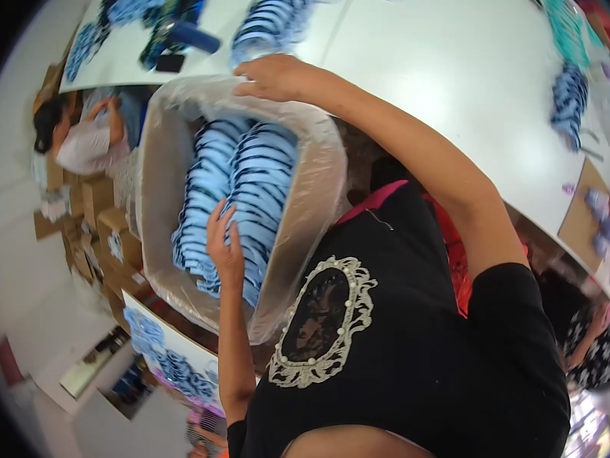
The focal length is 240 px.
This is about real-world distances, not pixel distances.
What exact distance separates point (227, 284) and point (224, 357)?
0.489ft

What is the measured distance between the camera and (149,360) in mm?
1520

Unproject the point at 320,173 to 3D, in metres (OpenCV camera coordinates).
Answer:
(0.025, -0.093, 0.389)

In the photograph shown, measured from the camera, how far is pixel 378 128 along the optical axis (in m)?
0.232

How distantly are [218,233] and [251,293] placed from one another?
0.875ft

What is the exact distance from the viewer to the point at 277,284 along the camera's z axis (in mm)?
487

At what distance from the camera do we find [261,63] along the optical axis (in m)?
0.250

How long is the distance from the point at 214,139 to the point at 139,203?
0.812ft

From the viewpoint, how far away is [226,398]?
35.8 centimetres

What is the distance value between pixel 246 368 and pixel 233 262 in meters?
0.218

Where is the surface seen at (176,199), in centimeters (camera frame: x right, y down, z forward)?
(-37.6, -8.6, 61.0)

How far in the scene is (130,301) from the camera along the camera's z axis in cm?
126.1

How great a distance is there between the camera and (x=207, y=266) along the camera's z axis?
0.627m

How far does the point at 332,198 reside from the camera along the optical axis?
473 mm

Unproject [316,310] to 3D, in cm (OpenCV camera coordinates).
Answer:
(1.5, 11.6, 32.3)

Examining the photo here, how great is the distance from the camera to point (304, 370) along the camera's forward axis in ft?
0.723
